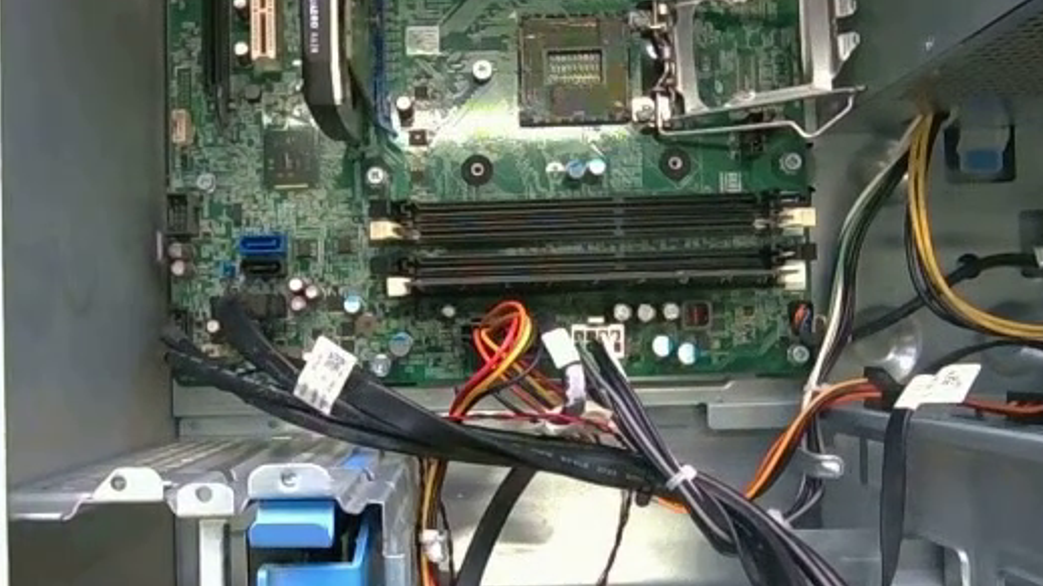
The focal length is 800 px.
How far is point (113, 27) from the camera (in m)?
0.265
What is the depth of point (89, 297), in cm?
24.2
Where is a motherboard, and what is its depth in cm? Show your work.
Location: (421, 67)
Opposite edges: (170, 110), (802, 110)
Apparent span = 802 − 170 = 632 px
True span ≈ 23.6 cm
Distance from the camera = focal length × true span / apparent span = 800 × 23.6 / 632 = 29.9 cm
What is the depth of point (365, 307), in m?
0.306
